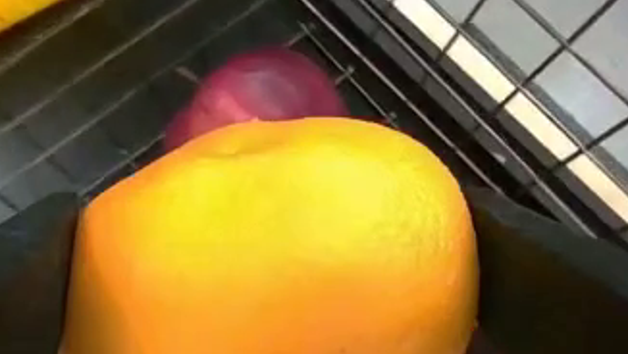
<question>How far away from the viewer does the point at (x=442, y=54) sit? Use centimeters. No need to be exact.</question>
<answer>26 centimeters</answer>
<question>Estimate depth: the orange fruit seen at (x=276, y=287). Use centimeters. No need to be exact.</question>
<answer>8 centimeters</answer>
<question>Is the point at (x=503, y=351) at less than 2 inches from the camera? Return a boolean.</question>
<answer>False</answer>
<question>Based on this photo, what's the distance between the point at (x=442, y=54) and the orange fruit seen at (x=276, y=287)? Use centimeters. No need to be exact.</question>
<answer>20 centimeters</answer>
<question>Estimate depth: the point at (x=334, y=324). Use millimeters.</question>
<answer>82 millimeters</answer>
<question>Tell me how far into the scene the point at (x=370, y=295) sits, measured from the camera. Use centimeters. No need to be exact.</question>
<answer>8 centimeters</answer>
